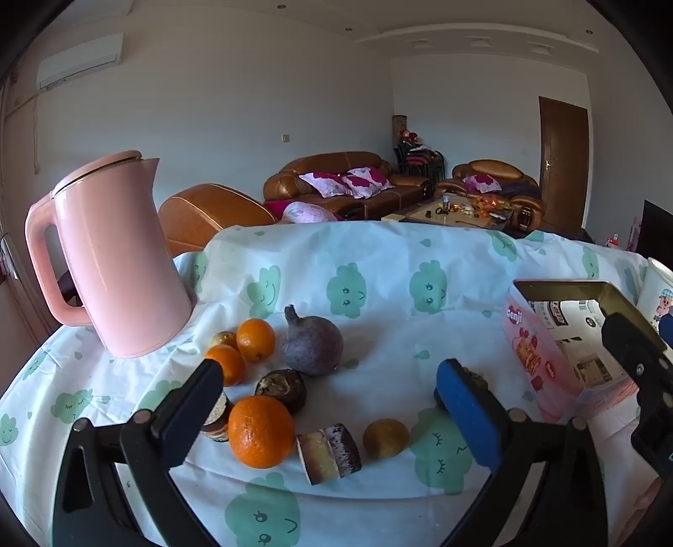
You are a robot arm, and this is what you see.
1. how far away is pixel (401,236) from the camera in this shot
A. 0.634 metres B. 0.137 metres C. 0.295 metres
C
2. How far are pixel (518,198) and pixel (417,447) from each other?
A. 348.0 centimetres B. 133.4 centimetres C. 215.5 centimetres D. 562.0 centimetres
A
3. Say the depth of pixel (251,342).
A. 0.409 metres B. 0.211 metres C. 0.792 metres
B
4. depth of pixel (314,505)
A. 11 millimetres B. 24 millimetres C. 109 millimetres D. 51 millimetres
C
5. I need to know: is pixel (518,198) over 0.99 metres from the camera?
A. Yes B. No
A
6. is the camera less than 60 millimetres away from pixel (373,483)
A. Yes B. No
B
